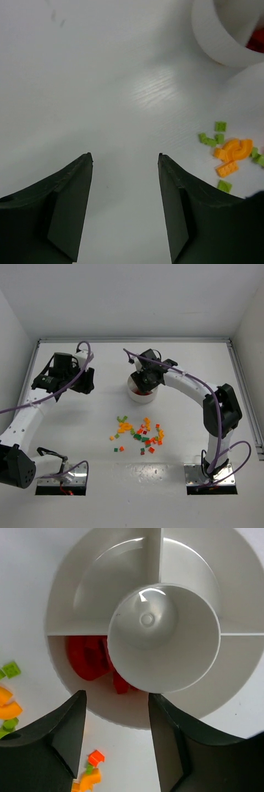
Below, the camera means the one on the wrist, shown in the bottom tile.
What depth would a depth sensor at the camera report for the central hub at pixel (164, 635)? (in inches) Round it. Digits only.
8

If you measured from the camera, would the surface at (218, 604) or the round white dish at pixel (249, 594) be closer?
round white dish at pixel (249, 594)

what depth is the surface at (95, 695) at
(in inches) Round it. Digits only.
7

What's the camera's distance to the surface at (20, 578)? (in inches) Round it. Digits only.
8

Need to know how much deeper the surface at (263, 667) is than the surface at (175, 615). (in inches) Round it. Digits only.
2

